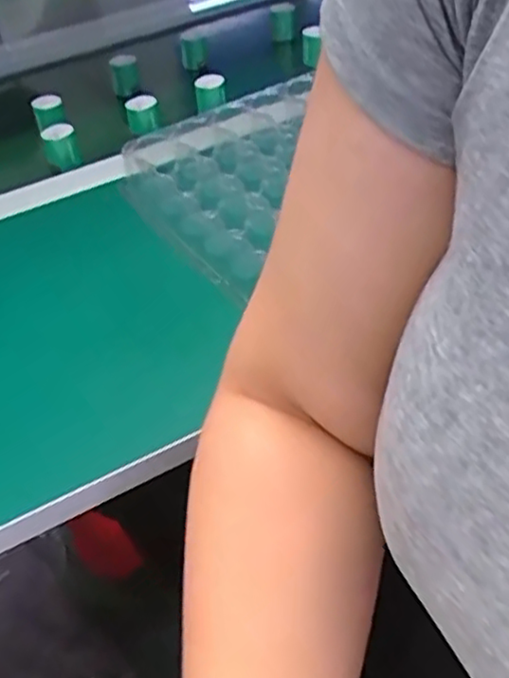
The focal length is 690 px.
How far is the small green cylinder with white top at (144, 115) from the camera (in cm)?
66.8
